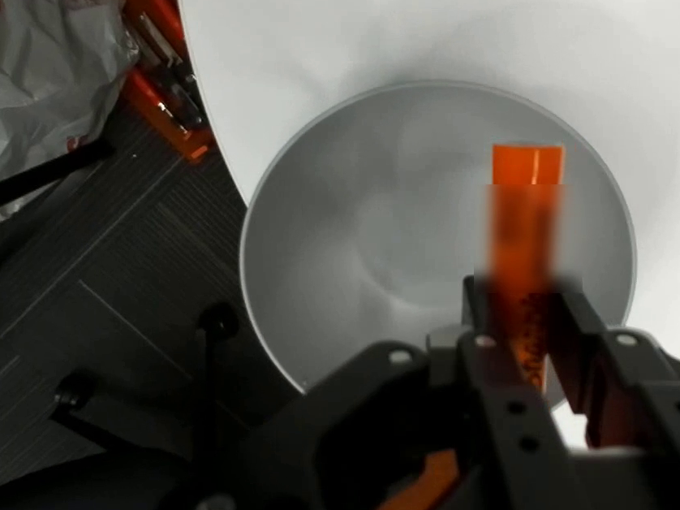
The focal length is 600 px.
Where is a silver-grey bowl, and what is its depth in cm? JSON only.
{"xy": [363, 242], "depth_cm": 31.0}
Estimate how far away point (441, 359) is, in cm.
13.0
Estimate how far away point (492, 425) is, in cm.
9.2
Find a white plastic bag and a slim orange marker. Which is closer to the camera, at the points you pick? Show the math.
White plastic bag: at (14, 67), depth ≈ 78.6 cm
Slim orange marker: at (526, 165), depth ≈ 15.3 cm
Comparison: 15.3 < 78.6
Answer: slim orange marker
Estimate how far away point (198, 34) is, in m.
0.280
